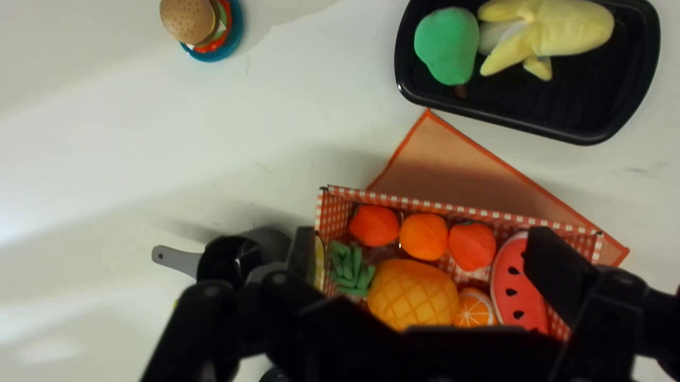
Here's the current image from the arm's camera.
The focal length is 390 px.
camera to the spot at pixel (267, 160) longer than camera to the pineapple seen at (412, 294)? yes
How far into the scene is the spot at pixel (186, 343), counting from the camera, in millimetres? around 89mm
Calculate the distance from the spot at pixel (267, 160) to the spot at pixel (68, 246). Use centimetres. around 36.4cm
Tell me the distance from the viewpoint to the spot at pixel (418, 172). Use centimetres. around 47.5cm
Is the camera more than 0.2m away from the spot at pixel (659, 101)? yes
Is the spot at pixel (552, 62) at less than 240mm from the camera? no
